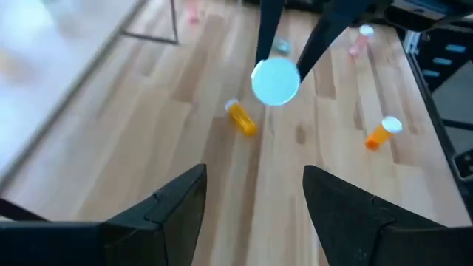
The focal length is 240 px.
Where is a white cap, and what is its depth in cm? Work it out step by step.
Location: (392, 124)
Edge pixels: (384, 118), (400, 131)
Size in the image = sqrt((400 - 384)**2 + (131 - 118)**2) = 21 px
Actual size ~ 3.0 cm
Depth = focal length * actual size / size in the image = 240 * 3.0 / 21 = 34.3 cm
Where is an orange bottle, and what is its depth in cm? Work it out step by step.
Location: (237, 111)
Edge pixels: (228, 101), (254, 135)
Size in the image = sqrt((254 - 228)**2 + (135 - 101)**2) = 43 px
Actual size ~ 7.1 cm
Depth = focal length * actual size / size in the image = 240 * 7.1 / 43 = 39.6 cm
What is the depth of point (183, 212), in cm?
7.1
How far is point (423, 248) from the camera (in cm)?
4.8
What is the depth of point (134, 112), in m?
0.405
